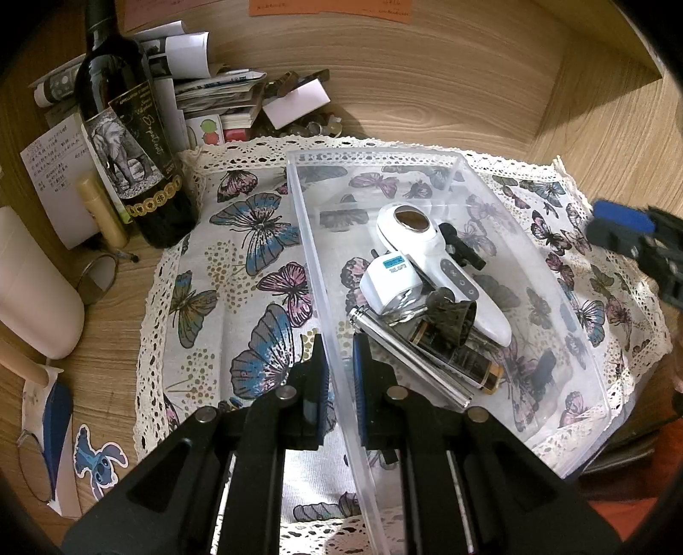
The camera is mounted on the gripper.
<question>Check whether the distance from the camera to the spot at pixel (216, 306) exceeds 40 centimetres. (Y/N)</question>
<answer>N</answer>
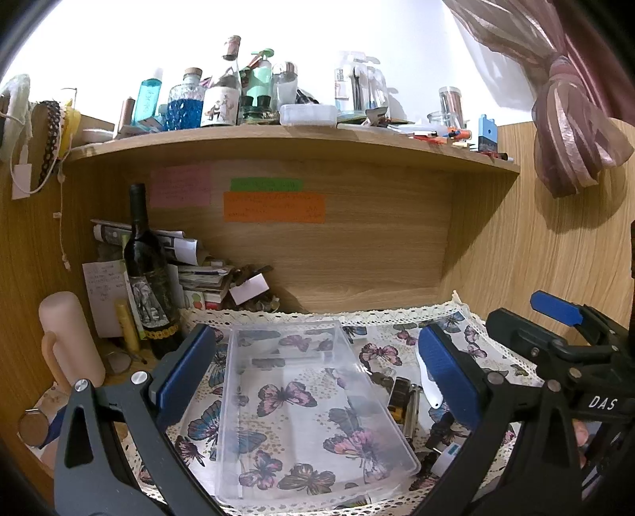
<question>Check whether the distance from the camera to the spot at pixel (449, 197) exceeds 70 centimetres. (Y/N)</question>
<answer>N</answer>
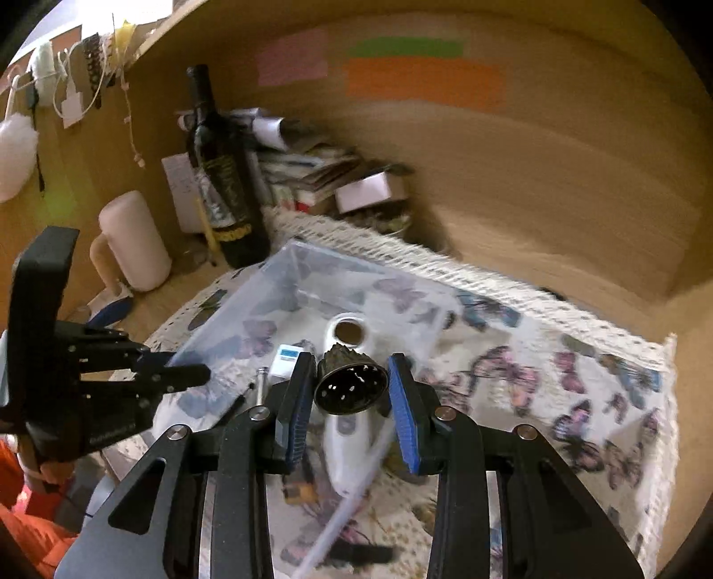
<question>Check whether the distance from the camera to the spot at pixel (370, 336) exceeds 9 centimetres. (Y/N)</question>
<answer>Y</answer>
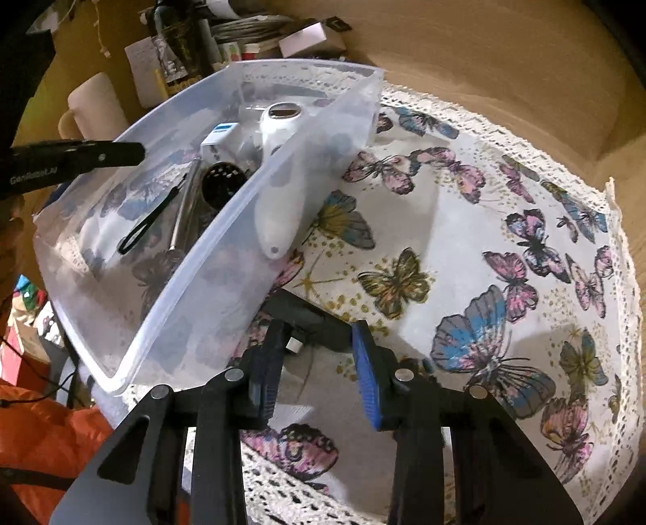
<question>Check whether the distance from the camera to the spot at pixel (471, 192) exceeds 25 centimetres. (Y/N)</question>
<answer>N</answer>
